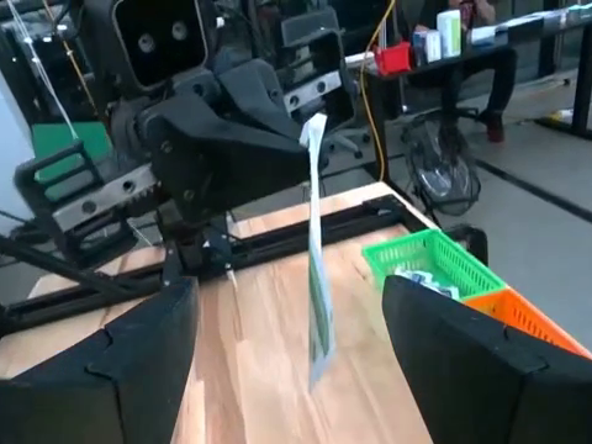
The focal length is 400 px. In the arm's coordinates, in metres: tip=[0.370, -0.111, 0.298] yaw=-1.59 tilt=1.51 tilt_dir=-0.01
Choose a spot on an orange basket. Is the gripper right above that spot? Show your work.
Orange basket: pixel (505, 306)
Going straight down, the gripper lands: below the image
Offset right in the image ≈ 0.201 m
Offset up in the image ≈ 0.262 m
Image right, in the arm's axes = (cos(yaw), sin(yaw)) = (cos(-1.59), sin(-1.59)) = (-0.019, -1.000)
Image up, in the arm's axes = (-sin(yaw), cos(yaw)) = (1.000, -0.019)
Move = offset right × image right + offset up × image up = 0.201 × (-0.019, -1.000) + 0.262 × (1.000, -0.019) = (0.258, -0.206) m
Goal = tip + move = (0.370, -0.111) + (0.258, -0.206) = (0.628, -0.317) m
Length of the move = √(0.258² + (-0.206)²) = 0.330 m
Lined up (within 0.02 m)? 0.330 ≥ 0.02, so no
